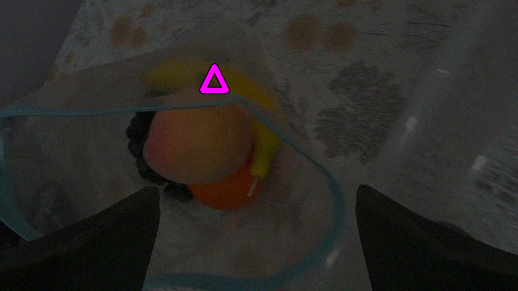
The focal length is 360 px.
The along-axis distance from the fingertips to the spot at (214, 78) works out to 174 millimeters.
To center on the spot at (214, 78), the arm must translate left.
